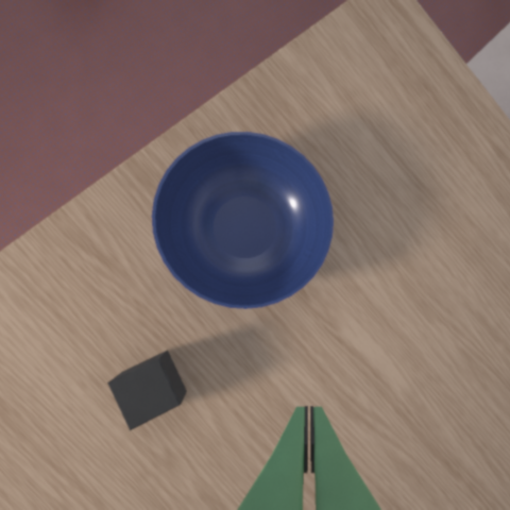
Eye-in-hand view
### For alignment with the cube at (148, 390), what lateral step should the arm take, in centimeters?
Estimate: 14.1 cm to the left.

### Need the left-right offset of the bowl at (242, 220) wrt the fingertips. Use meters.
Roughly 0.070 m to the left for the bowl at (242, 220).

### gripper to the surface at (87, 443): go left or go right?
The answer is left.

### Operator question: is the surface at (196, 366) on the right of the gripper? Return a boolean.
False

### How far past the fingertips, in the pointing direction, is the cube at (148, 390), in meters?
About 0.163 m.

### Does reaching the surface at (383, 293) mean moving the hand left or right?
My answer: right.

